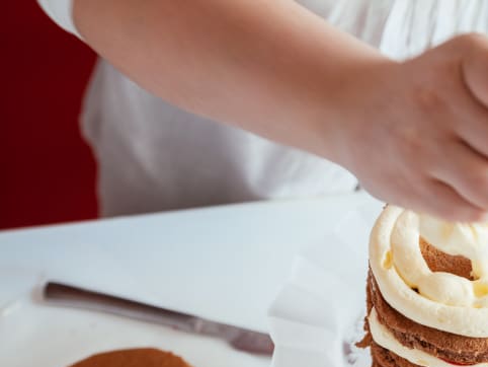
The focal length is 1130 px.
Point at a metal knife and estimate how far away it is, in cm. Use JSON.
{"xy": [158, 315], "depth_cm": 77.8}
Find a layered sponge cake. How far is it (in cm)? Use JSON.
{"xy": [486, 306], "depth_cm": 61.8}
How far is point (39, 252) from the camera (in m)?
0.83
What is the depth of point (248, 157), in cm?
89.4
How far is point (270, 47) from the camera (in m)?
0.60
